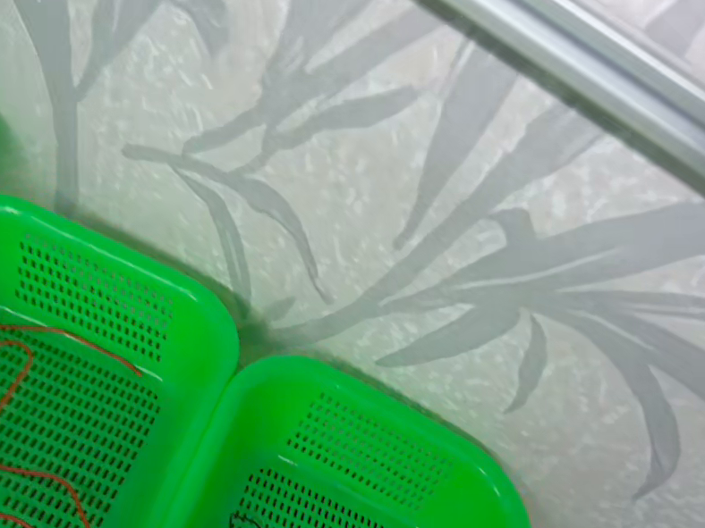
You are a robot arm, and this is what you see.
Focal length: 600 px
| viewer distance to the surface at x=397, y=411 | 49.0 centimeters |
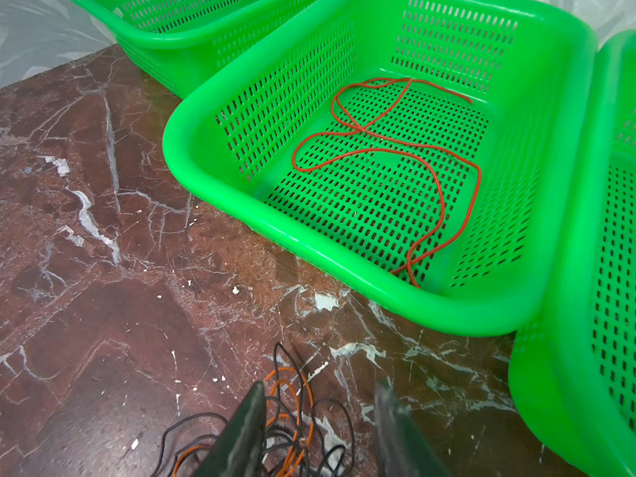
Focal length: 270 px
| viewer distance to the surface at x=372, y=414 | 18.6 centimeters |
